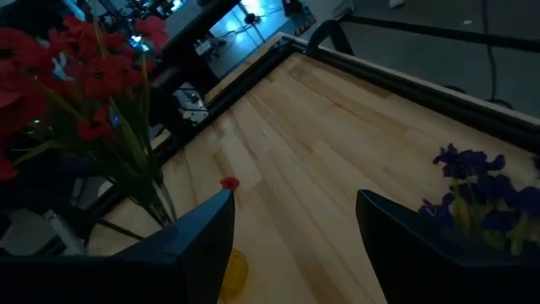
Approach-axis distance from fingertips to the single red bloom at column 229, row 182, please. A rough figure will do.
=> approximately 15 in
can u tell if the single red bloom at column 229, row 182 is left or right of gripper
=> left
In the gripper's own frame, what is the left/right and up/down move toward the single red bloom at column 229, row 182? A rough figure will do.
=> 4 in left, then 7 in down
